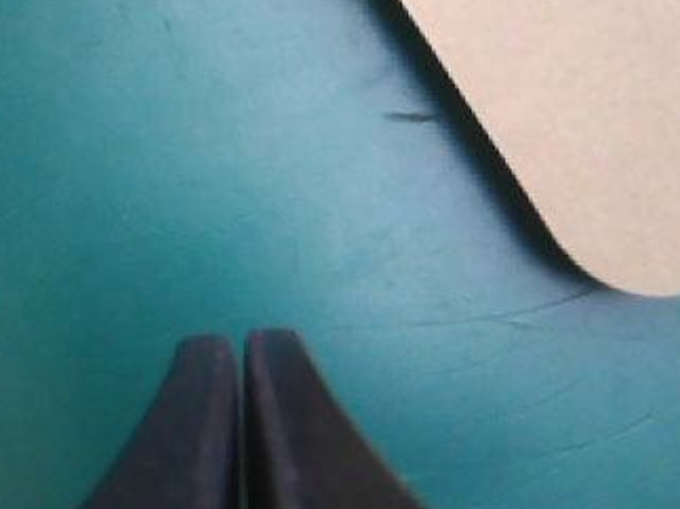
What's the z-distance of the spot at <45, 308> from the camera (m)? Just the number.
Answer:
0.176
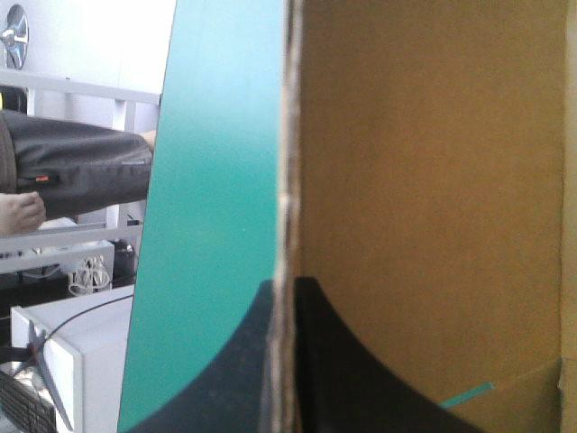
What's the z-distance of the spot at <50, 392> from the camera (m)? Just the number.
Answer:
0.923
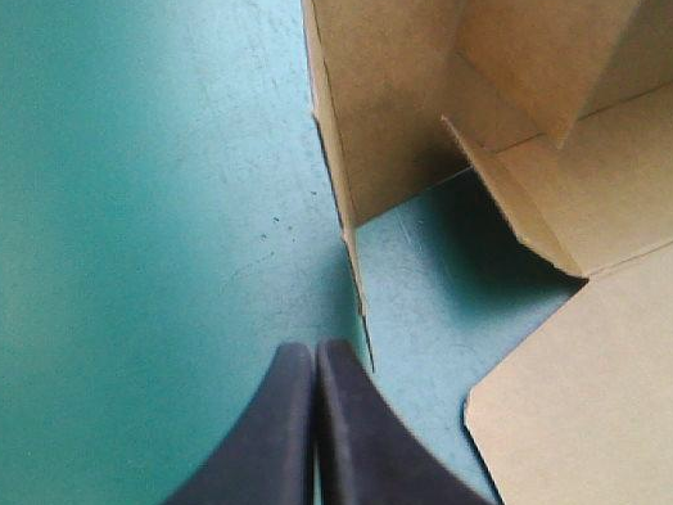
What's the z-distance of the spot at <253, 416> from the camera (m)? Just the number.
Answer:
0.090
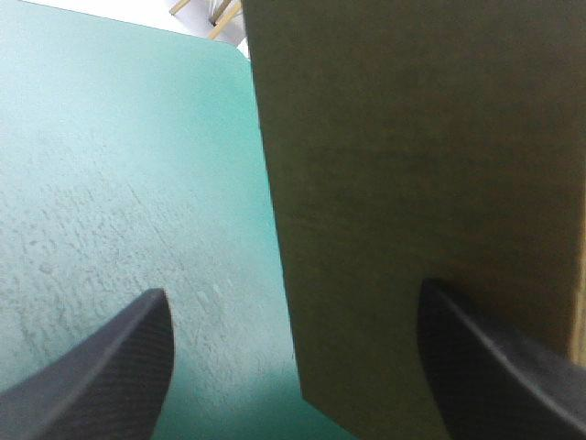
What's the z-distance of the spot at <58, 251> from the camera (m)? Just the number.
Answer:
0.356
